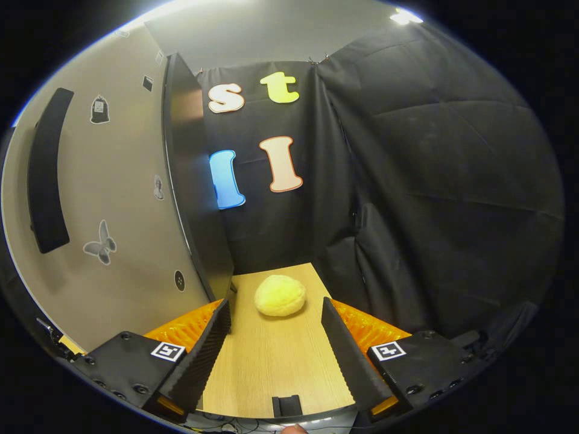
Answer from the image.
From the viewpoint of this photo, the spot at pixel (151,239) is 0.22 m away.
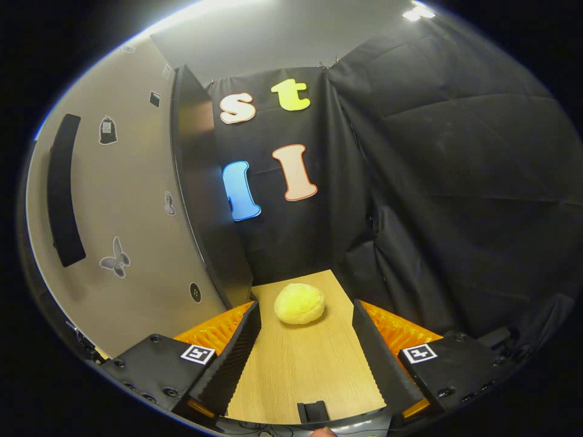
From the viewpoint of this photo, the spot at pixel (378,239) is 0.71 m away.
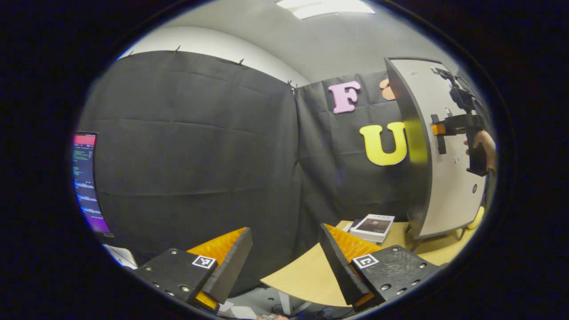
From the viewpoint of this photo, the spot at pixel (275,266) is 0.81 m away.
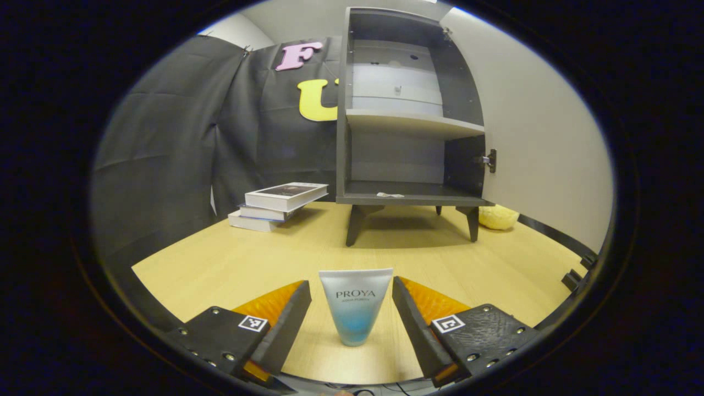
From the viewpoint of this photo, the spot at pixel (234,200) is 0.88 m away.
